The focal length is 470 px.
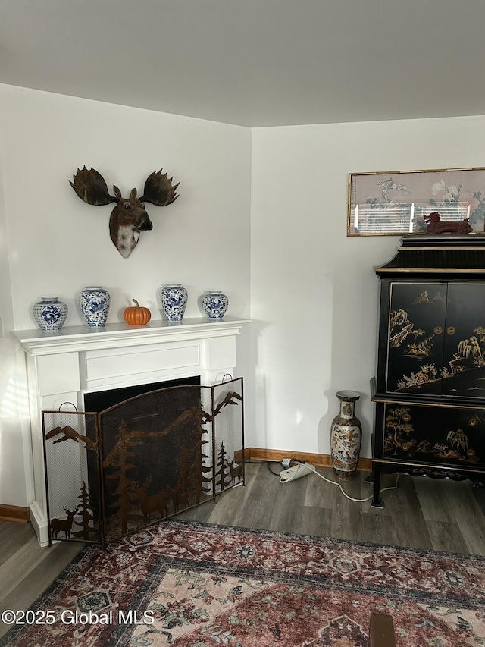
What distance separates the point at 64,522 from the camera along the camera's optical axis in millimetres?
2439

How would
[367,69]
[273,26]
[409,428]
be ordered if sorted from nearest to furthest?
[273,26] < [367,69] < [409,428]

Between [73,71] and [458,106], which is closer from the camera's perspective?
[73,71]

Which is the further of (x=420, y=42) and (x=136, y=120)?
(x=136, y=120)

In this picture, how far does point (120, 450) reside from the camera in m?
2.48

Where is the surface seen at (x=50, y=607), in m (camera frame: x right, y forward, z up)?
(-0.83, 2.02, -1.23)

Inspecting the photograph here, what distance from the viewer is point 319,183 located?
3.26m

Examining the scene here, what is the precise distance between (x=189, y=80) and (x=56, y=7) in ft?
2.68

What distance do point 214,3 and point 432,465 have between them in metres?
2.59

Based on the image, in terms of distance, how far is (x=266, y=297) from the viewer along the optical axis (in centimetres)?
344

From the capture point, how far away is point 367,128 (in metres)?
3.14

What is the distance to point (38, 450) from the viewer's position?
252cm

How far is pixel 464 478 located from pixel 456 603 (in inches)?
33.2

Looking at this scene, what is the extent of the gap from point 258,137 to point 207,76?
37.4 inches

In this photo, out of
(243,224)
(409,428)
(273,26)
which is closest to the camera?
(273,26)

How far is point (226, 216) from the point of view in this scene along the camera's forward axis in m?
3.28

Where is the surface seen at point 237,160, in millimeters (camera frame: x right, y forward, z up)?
(-35, 3277, 1148)

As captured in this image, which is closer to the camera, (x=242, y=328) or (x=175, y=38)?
(x=175, y=38)

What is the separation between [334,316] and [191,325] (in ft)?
3.62

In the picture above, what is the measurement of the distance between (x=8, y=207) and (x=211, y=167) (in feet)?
4.34

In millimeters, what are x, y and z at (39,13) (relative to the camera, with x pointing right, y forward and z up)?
(-782, 1787, 1191)

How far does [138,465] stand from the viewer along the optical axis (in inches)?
101

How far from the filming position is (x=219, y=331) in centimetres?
301
